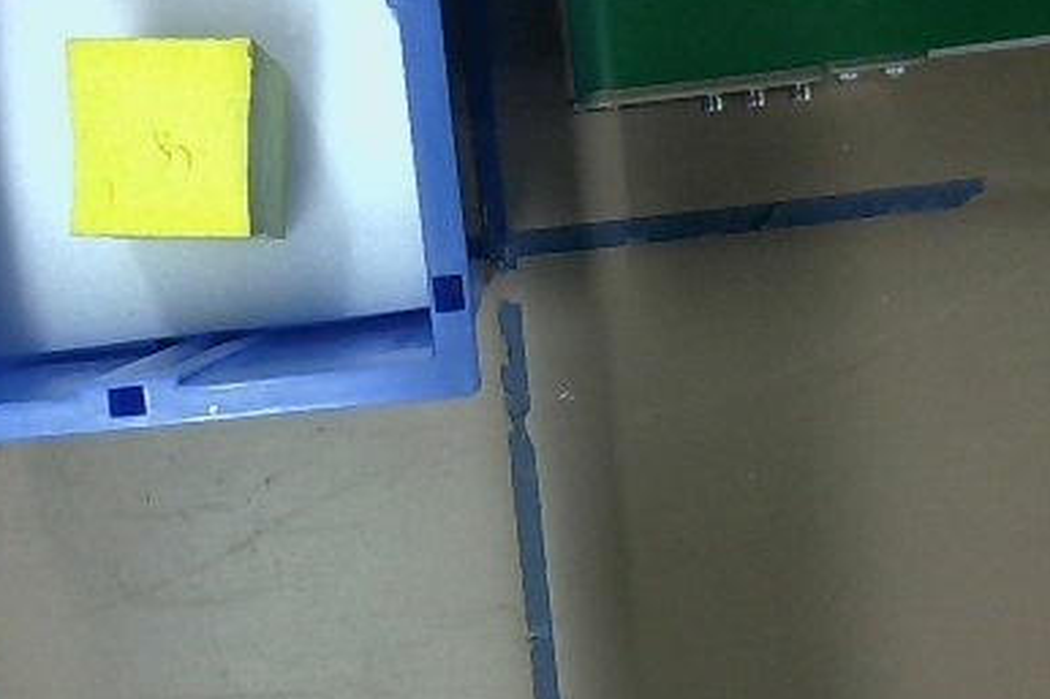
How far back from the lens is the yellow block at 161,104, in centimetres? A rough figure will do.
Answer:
approx. 41 centimeters
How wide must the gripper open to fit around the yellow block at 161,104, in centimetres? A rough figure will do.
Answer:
approx. 6 centimeters
